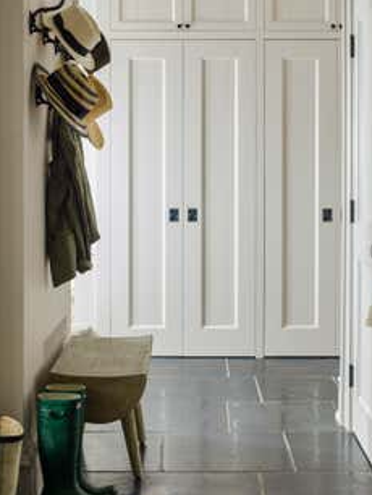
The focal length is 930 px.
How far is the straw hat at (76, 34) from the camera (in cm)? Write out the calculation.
Edge pixels: (55, 11), (107, 65)
Real size ≈ 30.3 cm
Apparent size = sqrt((107 - 55)^2 + (65 - 11)^2) = 75 px
Depth = focal length * real size / apparent size = 930 * 30.3 / 75 = 375.7 cm
